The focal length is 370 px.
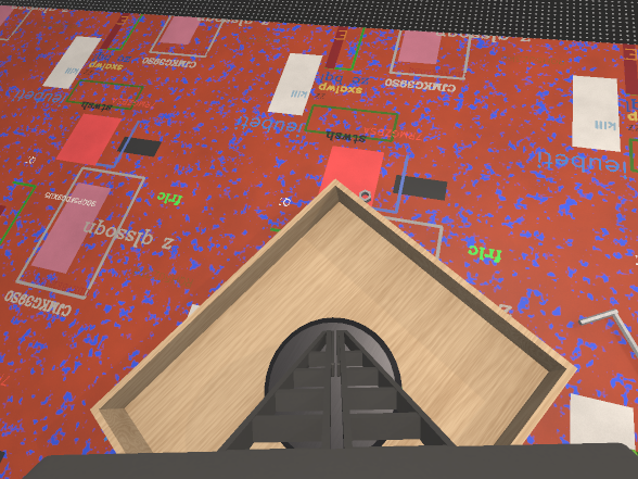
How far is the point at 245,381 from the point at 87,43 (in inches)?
17.44

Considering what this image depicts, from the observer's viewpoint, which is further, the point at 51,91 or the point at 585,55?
the point at 51,91

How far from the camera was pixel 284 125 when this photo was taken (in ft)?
1.17

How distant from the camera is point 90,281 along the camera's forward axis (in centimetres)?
32.3

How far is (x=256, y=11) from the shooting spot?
6.050 feet

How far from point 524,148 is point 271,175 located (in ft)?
0.72

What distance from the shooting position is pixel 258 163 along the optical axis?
34.4 cm

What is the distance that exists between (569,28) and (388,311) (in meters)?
1.84

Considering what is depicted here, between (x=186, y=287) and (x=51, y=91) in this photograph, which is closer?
(x=186, y=287)

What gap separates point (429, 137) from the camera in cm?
32.5

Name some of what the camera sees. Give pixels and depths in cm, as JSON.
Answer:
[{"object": "hex key", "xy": [637, 353], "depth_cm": 23.1}, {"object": "tray", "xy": [360, 282], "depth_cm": 28.0}, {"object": "nut", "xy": [366, 193], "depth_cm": 31.1}]

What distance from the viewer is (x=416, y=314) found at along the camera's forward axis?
264mm

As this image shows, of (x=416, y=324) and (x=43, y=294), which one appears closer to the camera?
(x=416, y=324)

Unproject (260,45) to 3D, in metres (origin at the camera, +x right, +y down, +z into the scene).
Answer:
(-0.062, -0.212, 0.406)

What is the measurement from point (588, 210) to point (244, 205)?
0.916 feet

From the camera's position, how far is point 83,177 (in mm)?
371

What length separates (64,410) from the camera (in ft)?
0.93

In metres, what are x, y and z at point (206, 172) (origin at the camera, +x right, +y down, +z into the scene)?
(-0.104, -0.063, 0.349)
